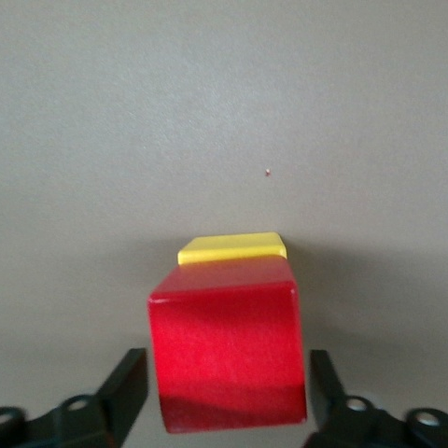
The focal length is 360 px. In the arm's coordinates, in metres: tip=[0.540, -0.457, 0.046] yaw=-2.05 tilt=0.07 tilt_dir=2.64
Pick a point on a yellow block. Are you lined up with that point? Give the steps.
Yellow block: pixel (202, 249)
Going straight down, the gripper lands at: (228, 364)
Error right in the image ≈ -0.012 m
Error up in the image ≈ 0.050 m
Image right, in the arm's axes = (cos(yaw), sin(yaw)) = (cos(-2.05), sin(-2.05)) = (-0.461, -0.887)
Image up, in the arm's axes = (-sin(yaw), cos(yaw)) = (0.887, -0.461)
Move = error right · image right + error up · image up = -0.012 · (-0.461, -0.887) + 0.050 · (0.887, -0.461) = (0.050, -0.012) m
Goal = tip + move = (0.540, -0.457) + (0.050, -0.012) = (0.590, -0.469) m
Length of the move = √(0.050² + (-0.012)²) = 0.051 m
Lined up (within 0.02 m)? 0.051 ≥ 0.02, so no
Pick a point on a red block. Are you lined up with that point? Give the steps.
Red block: pixel (224, 317)
Going straight down, the gripper lands at: (228, 364)
Error right in the image ≈ 0.003 m
Error up in the image ≈ 0.038 m
Image right, in the arm's axes = (cos(yaw), sin(yaw)) = (cos(-2.05), sin(-2.05)) = (-0.461, -0.887)
Image up, in the arm's axes = (-sin(yaw), cos(yaw)) = (0.887, -0.461)
Move = error right · image right + error up · image up = 0.003 · (-0.461, -0.887) + 0.038 · (0.887, -0.461) = (0.032, -0.020) m
Goal = tip + move = (0.540, -0.457) + (0.032, -0.020) = (0.572, -0.477) m
Length of the move = √(0.032² + (-0.020)²) = 0.038 m
Lined up (within 0.02 m)? 0.038 ≥ 0.02, so no
